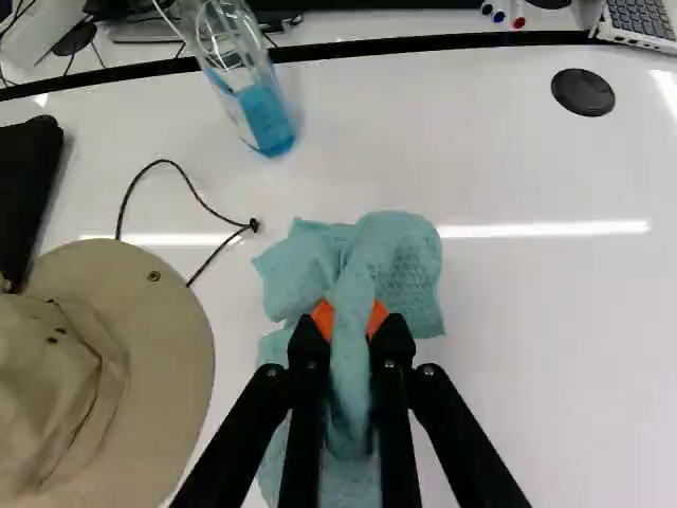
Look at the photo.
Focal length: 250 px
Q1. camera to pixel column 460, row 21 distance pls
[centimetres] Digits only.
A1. 38.8

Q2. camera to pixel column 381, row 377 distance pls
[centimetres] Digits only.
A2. 11.1

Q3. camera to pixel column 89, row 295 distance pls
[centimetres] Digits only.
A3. 27.8

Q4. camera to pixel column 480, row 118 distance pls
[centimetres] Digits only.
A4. 34.0

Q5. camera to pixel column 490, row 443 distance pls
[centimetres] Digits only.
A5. 9.2

